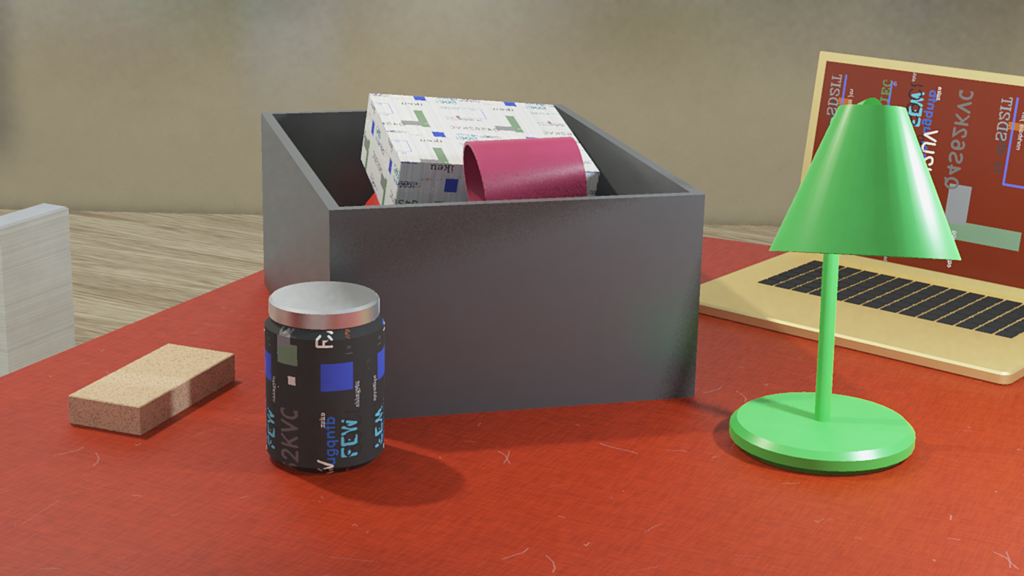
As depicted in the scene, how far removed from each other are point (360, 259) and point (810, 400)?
369mm

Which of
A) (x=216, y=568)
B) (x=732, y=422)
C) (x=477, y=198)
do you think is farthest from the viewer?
(x=477, y=198)

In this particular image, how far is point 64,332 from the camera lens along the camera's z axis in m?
3.327

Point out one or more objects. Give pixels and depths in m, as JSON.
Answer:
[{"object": "laptop", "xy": [915, 294], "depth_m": 1.714}, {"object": "jar", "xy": [324, 376], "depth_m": 1.255}]

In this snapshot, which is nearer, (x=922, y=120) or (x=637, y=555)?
(x=637, y=555)

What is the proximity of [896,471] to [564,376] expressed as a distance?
10.77 inches

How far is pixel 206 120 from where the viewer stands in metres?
5.142

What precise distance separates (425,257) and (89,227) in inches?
151.39

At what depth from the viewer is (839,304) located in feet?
5.508

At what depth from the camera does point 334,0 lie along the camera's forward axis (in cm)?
504.3

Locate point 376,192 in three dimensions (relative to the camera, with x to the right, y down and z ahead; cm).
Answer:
(-12.3, -8.6, 160.8)

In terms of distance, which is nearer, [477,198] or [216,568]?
[216,568]

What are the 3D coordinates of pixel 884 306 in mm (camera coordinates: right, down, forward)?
(351, 18, 1675)

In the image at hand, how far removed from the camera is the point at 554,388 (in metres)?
1.421

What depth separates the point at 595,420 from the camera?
1.398m

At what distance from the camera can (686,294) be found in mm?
1429

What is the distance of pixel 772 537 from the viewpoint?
3.904 feet

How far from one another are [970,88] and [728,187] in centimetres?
346.0
